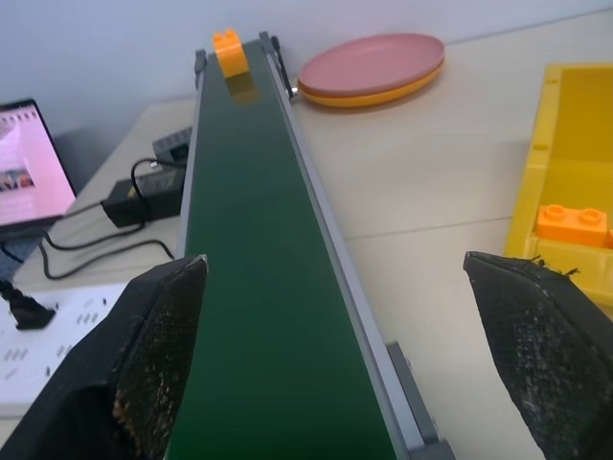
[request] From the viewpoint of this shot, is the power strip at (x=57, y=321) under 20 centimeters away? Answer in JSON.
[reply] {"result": false}
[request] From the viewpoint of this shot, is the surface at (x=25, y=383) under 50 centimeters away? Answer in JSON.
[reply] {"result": true}
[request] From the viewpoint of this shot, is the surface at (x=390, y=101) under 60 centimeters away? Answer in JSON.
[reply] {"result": true}
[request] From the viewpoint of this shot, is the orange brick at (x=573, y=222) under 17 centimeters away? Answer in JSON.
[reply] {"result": false}
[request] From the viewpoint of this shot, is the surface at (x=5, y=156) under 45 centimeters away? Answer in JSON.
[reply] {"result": false}
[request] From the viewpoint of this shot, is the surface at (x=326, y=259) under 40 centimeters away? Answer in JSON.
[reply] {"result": true}
